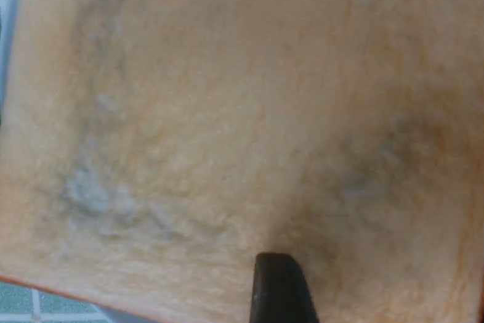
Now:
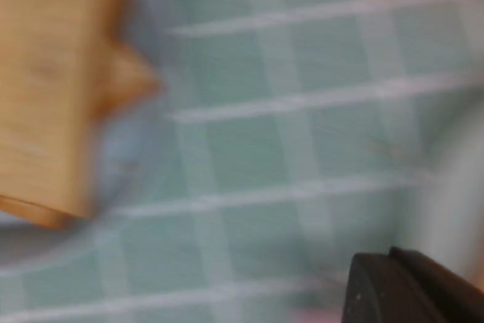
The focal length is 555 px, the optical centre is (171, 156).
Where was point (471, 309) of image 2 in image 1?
on the gripper
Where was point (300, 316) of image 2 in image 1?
out of view
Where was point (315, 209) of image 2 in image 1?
out of view
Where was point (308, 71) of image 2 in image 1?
out of view
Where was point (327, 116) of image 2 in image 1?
out of view
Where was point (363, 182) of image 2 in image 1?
out of view
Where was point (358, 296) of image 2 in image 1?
on the gripper
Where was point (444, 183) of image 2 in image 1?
out of view
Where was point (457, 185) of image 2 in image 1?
out of view
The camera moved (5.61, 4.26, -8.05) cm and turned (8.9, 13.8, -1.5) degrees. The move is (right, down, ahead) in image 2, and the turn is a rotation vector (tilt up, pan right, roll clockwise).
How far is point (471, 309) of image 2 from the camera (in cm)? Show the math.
In image 1: it moves with the camera, so can't triangulate
Depth ~ 9.5 cm
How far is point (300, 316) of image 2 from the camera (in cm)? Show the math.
In image 1: out of view, so can't triangulate
Depth ~ 25.1 cm
